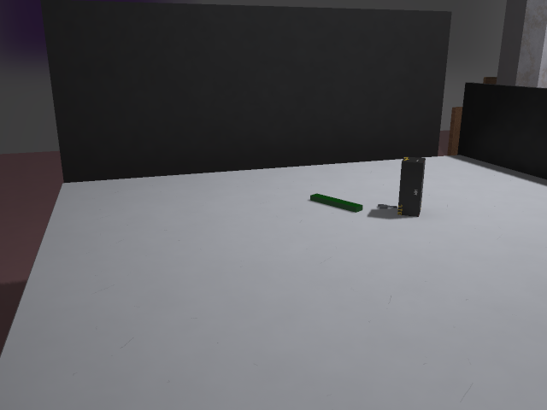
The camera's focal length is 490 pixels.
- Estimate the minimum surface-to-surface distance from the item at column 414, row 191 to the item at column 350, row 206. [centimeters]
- 7.0 cm
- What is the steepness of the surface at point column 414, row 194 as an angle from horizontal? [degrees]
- 90°
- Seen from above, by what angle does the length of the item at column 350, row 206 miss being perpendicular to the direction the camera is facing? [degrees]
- 46°
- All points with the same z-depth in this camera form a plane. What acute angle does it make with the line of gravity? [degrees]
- 17°
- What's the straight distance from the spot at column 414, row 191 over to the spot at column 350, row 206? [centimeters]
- 12.5 cm
